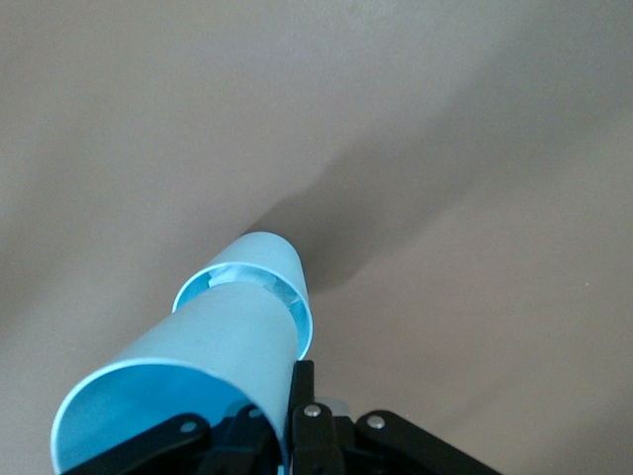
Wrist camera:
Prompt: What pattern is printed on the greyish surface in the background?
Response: The greyish surface has no printed pattern; it is plain, with only soft shadows across it.

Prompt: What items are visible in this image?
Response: Two light blue cup-like objects, black gripper parts with metal screws, and a plain greyish surface are visible.

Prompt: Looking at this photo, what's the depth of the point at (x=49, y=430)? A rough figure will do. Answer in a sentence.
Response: I'd say 33 centimetres.

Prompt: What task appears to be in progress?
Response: The gripper appears to be stacking or unstacking two cup-like objects, although a single image does not show which.

